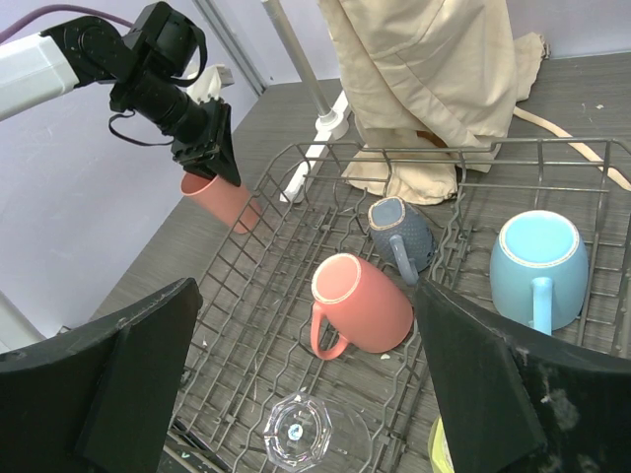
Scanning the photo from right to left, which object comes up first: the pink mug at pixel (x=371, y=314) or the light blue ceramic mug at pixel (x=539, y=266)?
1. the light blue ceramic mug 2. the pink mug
1
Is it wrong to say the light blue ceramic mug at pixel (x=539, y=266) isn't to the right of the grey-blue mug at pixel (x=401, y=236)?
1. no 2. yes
2
